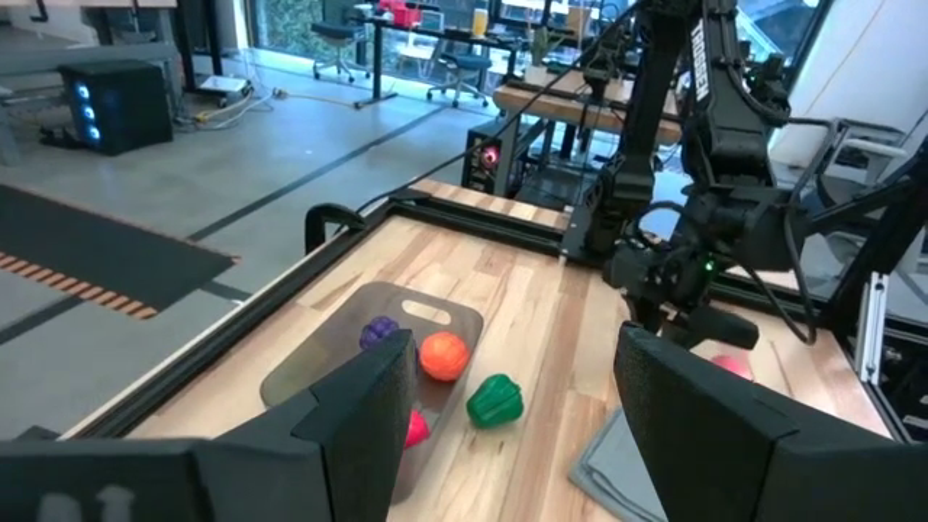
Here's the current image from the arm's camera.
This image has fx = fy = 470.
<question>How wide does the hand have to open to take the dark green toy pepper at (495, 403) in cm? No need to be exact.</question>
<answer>5</answer>
